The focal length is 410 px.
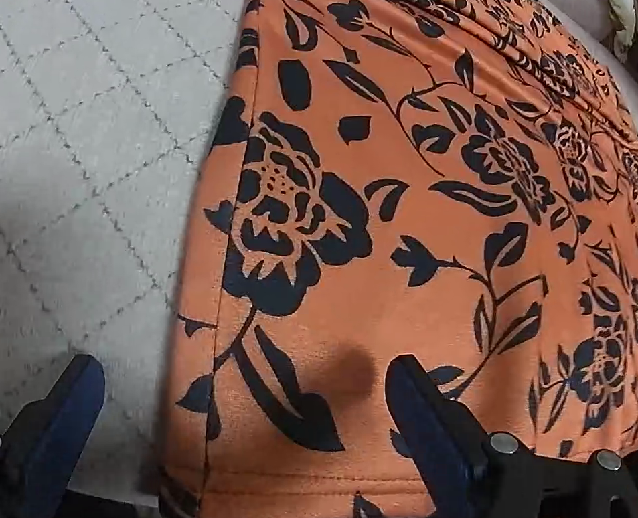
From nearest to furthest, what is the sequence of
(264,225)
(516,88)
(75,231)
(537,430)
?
(75,231)
(264,225)
(537,430)
(516,88)

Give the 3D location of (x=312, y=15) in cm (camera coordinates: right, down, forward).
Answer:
(0.1, -12.2, 18.1)

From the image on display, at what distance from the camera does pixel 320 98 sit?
0.528ft

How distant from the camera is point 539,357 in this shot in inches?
6.49

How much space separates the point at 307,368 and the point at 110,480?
6.6 cm

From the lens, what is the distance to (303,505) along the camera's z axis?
0.354 ft

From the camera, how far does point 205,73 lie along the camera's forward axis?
0.146 m

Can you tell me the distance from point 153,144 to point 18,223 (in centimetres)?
5.2

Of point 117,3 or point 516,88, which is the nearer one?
point 117,3

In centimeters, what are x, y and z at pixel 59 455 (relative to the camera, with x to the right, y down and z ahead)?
(-5.2, 4.2, 6.6)

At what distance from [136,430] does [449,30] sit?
0.280 m

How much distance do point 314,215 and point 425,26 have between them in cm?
16.1

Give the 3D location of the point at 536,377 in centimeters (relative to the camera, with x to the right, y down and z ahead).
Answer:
(9.9, 5.2, 15.9)

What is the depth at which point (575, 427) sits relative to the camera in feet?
0.552

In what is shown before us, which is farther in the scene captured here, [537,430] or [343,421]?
[537,430]

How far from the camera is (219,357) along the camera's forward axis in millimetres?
110

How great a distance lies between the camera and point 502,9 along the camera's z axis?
0.299 m

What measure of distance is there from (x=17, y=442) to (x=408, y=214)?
0.146 metres

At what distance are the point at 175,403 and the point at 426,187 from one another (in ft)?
0.418

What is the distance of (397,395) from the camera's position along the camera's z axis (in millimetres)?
108

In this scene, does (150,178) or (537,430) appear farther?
(537,430)

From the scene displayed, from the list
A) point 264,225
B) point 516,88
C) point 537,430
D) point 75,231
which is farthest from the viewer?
point 516,88

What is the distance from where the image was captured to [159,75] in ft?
0.449
